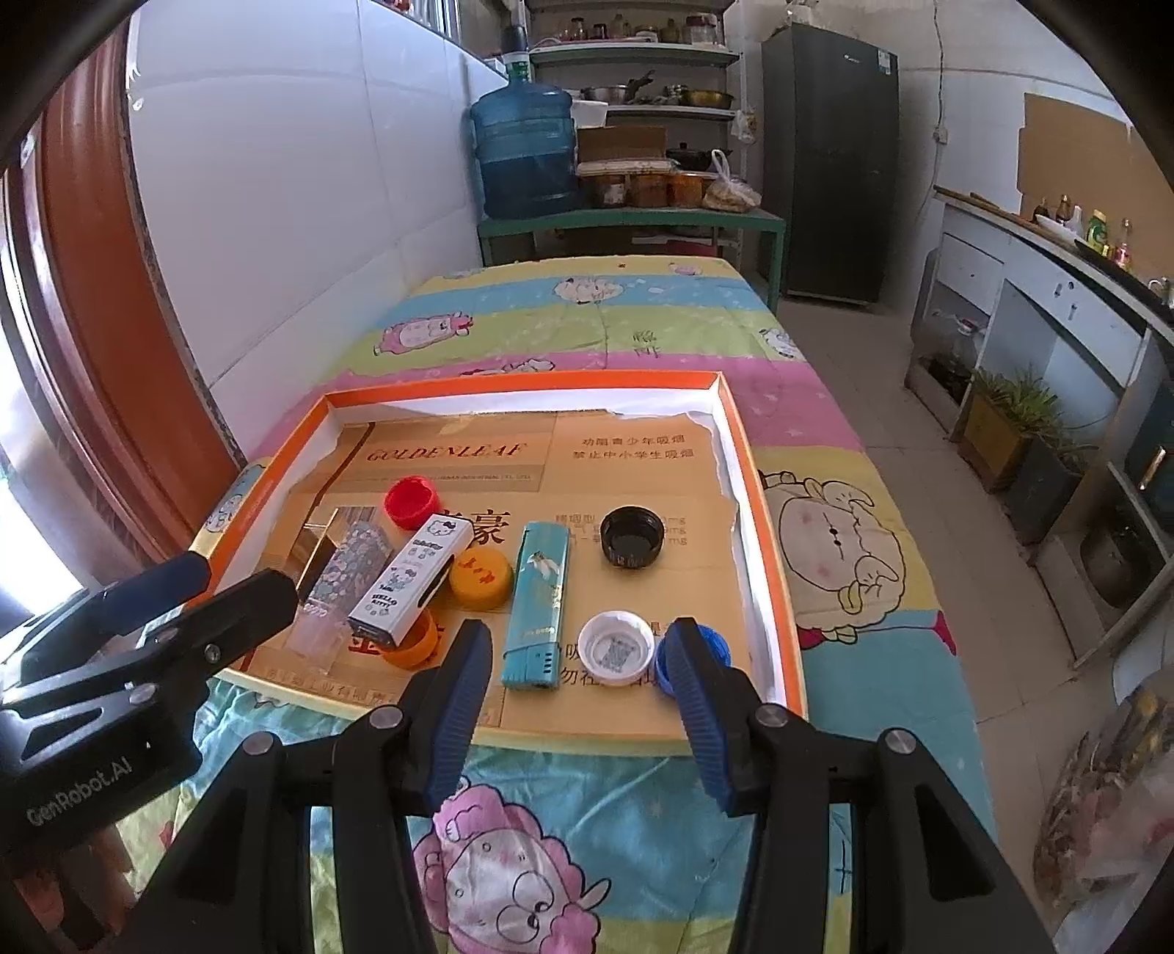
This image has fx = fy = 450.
**Question:** Teleop here, how wide is the black cap near (631, 539) so I can set the jaws?
a. 3.0cm
b. 4.9cm
**Answer:** a. 3.0cm

**Question:** For a two-finger grasp, how wide is the teal lighter?
**Answer:** 2.2cm.

**Question:** Please identify which of the white cap near (616, 647) and the black cap near (631, 539) is nearest the camera.
a. the black cap
b. the white cap
**Answer:** b. the white cap

